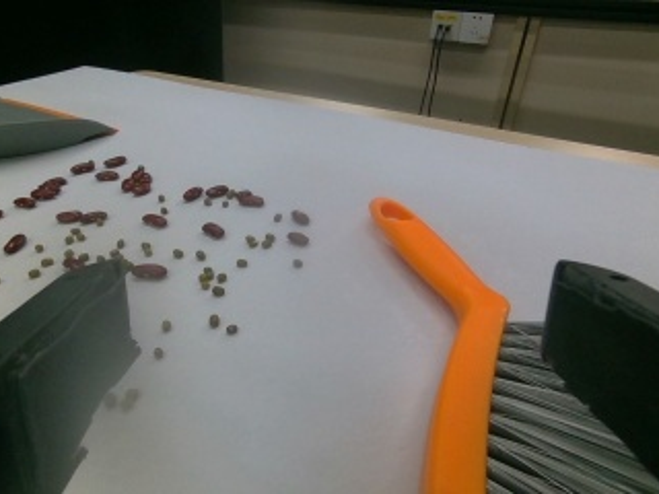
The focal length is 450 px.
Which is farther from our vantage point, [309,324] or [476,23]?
[476,23]

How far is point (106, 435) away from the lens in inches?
5.65

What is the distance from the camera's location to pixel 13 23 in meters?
1.12

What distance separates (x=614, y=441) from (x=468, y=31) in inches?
54.44

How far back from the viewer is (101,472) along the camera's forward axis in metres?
0.13

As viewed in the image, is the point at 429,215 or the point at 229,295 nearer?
the point at 229,295

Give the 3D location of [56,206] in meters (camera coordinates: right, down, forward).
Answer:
(-0.176, -0.026, 0.273)

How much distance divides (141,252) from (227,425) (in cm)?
12.3

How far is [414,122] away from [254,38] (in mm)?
1364

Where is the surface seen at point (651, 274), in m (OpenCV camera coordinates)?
(0.164, 0.014, 0.241)

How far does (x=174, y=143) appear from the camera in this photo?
373 mm

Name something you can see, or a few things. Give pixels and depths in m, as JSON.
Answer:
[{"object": "brush", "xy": [478, 320], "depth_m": 0.185}]

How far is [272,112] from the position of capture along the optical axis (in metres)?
0.46

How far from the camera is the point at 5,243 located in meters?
0.23

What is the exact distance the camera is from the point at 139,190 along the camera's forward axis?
291 mm

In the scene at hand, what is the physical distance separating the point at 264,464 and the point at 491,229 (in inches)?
7.60

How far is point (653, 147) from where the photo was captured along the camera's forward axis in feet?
4.15

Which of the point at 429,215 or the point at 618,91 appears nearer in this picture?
the point at 429,215
